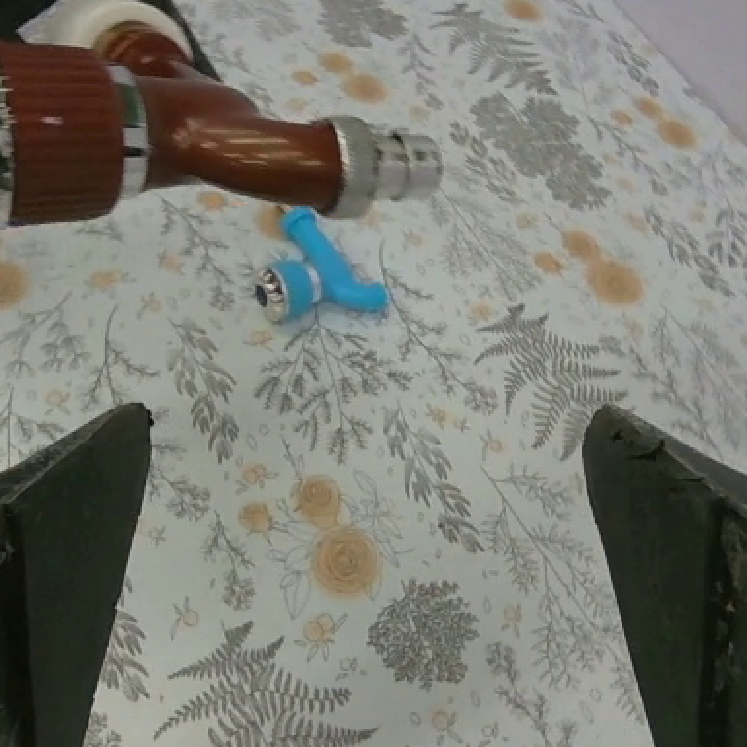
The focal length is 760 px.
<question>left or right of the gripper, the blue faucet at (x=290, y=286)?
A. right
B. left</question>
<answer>B</answer>
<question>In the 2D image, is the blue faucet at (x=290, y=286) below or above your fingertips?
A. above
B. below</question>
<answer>A</answer>
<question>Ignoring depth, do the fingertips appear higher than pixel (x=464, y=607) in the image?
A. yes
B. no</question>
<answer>A</answer>
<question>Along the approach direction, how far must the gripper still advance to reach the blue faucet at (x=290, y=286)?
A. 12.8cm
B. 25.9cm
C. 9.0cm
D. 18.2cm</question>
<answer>B</answer>
